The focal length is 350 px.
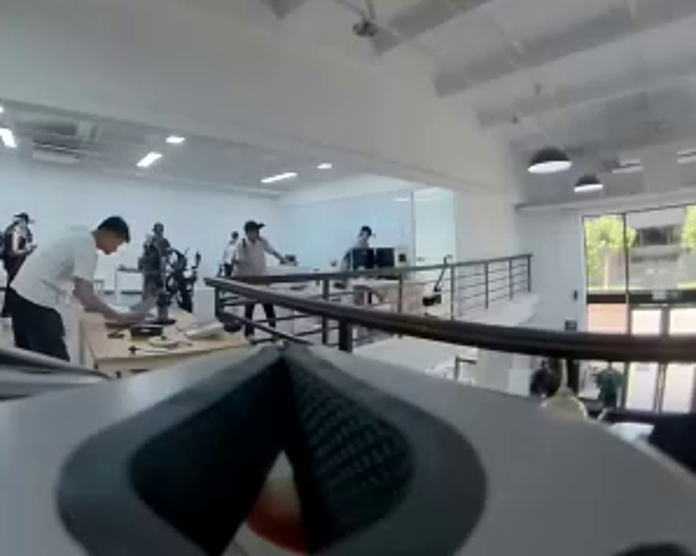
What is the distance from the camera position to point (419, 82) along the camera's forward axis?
4438mm

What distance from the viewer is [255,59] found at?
2.657 meters

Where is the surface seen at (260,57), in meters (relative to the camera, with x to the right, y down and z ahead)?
(-0.765, -1.976, 2.684)

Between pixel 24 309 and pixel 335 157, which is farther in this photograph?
pixel 335 157

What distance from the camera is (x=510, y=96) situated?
15.805 feet

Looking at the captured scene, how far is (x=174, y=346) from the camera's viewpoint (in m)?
1.671

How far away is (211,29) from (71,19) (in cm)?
117.6

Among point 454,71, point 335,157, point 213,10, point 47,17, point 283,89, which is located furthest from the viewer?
point 454,71

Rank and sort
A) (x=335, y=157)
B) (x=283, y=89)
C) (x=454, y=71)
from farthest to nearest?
(x=454, y=71), (x=335, y=157), (x=283, y=89)

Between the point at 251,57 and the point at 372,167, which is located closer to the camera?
the point at 251,57

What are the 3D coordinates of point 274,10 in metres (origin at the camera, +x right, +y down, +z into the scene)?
(-0.640, -2.494, 2.621)

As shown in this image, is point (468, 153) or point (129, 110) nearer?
point (129, 110)

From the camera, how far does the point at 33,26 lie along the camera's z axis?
1.392 metres

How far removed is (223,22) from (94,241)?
216.4 centimetres

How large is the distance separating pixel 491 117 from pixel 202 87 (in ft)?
15.955

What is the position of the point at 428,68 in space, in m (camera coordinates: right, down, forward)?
(1.205, -2.765, 4.237)

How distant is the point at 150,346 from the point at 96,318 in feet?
2.174

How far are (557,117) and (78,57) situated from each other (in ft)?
21.900

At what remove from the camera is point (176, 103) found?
2229 mm

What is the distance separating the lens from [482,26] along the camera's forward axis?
3250 millimetres

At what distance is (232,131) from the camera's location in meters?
2.606

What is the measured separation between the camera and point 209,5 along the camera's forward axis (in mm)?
2204

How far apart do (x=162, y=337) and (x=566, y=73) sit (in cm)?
549.7
